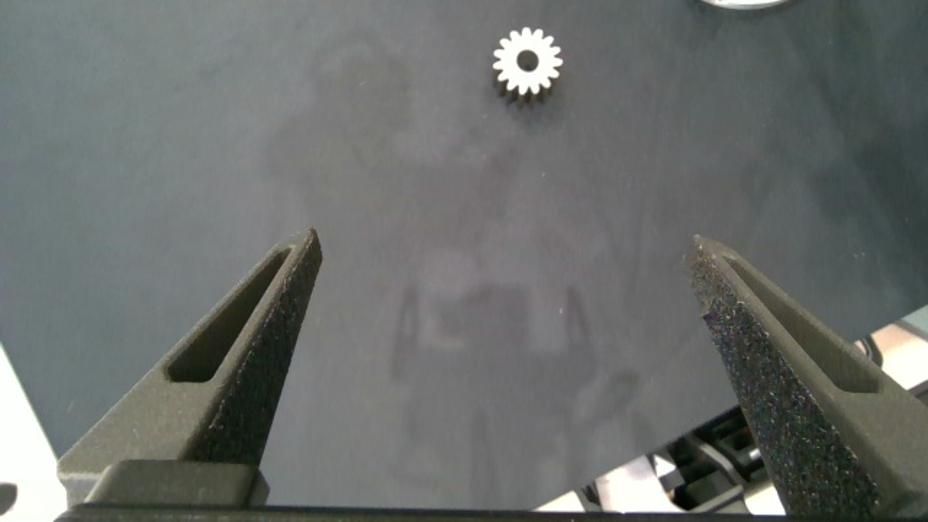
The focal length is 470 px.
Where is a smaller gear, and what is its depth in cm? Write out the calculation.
Position in the image: (527, 64)
Edges: (498, 74), (559, 51)
Span in pixels = sqrt((559 - 498)^2 + (74 - 51)^2) = 65 px
Real span: about 4.2 cm
Depth = focal length * real span / span in pixels = 470 * 4.2 / 65 = 30.4 cm
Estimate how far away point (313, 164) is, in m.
0.317
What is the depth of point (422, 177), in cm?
31.6
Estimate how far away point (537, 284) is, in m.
0.314
